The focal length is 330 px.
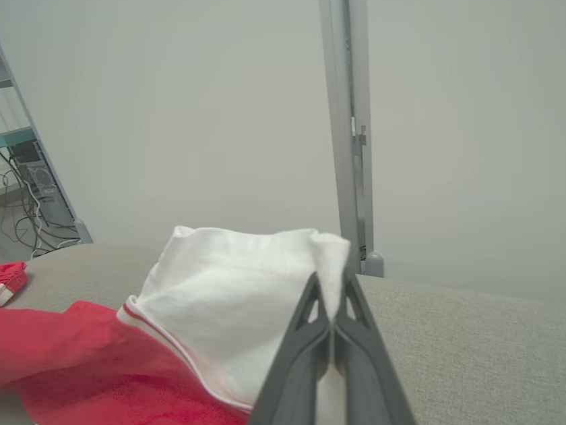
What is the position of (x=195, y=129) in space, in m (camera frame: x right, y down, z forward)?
(-0.190, -0.181, 0.786)

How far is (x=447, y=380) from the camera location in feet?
0.78

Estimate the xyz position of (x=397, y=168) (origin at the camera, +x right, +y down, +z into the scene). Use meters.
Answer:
(0.207, -0.081, 0.593)

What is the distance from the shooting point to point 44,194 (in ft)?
5.45

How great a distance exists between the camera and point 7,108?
1.79 m

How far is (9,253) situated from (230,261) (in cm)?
183.4

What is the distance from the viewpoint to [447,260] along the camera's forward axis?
59.8 centimetres

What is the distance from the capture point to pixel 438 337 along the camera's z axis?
0.28 meters

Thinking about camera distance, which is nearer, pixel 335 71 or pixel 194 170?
pixel 335 71

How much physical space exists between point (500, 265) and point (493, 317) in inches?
12.01

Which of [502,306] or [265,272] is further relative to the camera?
[502,306]

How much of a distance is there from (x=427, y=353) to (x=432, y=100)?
0.41 metres

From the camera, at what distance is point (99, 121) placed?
0.92m

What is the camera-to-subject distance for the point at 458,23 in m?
0.47

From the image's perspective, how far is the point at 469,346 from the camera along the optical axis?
10.56 inches

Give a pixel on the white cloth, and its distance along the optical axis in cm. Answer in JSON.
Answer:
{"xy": [246, 275], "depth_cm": 13.4}

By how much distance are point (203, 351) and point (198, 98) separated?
2.249 ft

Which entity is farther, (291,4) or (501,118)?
(291,4)
